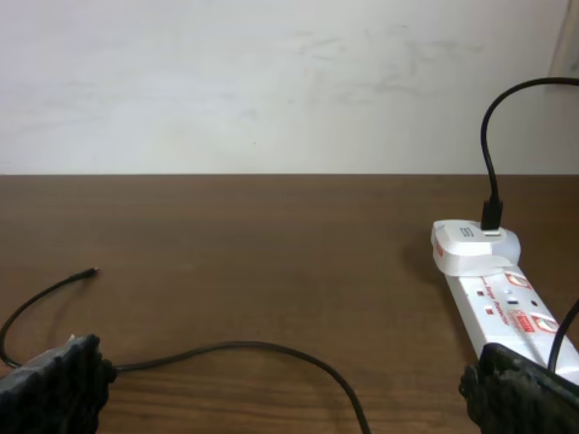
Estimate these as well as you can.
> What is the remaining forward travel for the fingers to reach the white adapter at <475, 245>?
231 millimeters
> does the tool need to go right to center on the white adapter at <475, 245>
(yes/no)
yes
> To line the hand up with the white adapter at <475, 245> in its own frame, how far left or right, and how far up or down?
right 160 millimeters and down 95 millimeters
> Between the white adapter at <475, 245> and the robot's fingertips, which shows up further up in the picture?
the white adapter at <475, 245>
